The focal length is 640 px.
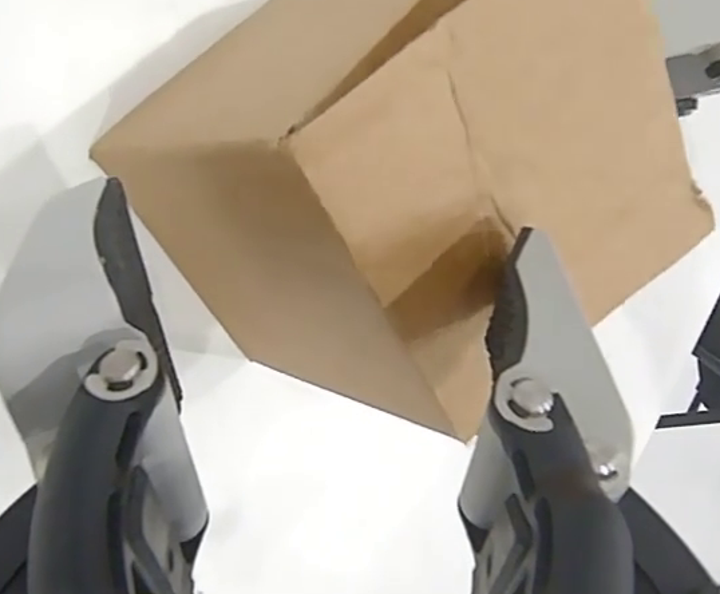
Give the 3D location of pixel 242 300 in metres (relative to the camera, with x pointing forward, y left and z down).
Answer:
(0.162, 0.030, 0.001)

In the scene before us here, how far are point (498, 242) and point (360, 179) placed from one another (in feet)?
0.121

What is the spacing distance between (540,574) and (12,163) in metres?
0.135

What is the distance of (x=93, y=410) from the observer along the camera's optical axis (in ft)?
0.264

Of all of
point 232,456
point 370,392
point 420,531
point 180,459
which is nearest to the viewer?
point 180,459

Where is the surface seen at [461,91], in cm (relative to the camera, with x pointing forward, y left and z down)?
(11.9, -1.9, -3.9)

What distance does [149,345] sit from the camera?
0.091m

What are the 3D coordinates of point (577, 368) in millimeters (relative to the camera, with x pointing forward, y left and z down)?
(100, -33, 11)

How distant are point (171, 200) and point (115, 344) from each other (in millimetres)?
62

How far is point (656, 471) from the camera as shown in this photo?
243.9cm

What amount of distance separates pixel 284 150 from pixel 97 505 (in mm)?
58

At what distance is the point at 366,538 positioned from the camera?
9.93 inches

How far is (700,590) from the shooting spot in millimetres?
80

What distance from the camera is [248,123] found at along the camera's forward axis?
111mm

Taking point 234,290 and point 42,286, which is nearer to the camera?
point 42,286

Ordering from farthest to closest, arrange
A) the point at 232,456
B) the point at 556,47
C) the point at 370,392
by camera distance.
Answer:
the point at 232,456 → the point at 370,392 → the point at 556,47

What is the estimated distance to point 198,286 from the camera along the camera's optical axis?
6.93 inches

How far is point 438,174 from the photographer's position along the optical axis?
12.0 cm

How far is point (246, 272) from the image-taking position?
0.146 m

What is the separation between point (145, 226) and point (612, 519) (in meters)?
0.133

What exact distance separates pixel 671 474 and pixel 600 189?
107.83 inches

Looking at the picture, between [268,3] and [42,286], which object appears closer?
[42,286]

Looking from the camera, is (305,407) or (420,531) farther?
(420,531)
